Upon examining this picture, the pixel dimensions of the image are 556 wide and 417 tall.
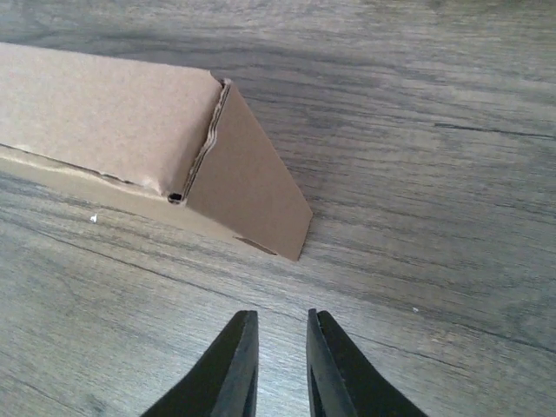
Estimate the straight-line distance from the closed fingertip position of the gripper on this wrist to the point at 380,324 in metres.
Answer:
0.102

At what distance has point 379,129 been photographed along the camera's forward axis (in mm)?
196

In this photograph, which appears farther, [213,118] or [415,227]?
[415,227]

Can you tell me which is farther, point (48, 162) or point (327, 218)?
point (327, 218)

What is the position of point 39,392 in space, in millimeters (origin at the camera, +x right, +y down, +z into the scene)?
(-158, 122, 224)

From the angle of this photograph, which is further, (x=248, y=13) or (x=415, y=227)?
(x=248, y=13)

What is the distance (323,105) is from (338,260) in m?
0.094

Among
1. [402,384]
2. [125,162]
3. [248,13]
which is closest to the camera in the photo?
[125,162]

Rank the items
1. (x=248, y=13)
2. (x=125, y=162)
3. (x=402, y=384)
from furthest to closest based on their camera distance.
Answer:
(x=248, y=13) > (x=402, y=384) > (x=125, y=162)

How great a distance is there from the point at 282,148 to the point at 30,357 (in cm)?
22.3

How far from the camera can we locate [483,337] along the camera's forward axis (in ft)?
0.542

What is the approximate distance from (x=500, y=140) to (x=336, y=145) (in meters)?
0.087

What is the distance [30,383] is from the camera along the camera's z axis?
22.6cm

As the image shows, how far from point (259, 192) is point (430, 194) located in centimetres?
11.5

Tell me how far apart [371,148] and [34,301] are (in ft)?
0.823

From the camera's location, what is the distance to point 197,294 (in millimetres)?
207

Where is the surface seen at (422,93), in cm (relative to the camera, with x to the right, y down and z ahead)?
(8.4, -6.6, 19.3)

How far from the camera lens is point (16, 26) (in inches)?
11.47

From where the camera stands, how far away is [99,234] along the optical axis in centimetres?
23.3

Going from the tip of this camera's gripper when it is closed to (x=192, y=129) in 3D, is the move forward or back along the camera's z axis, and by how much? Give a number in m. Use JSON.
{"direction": "back", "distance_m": 0.023}

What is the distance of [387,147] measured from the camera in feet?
0.633

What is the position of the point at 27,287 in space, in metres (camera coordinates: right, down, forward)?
(-0.179, 0.057, 0.241)

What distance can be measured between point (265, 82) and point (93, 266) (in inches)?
6.68

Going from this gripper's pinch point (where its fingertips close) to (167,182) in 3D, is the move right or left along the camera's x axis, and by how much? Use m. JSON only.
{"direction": "left", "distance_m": 0.023}

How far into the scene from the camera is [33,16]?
0.289m

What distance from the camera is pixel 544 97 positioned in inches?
6.95

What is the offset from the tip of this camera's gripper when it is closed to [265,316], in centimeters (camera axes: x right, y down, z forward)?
(-0.8, 2.8, 9.9)
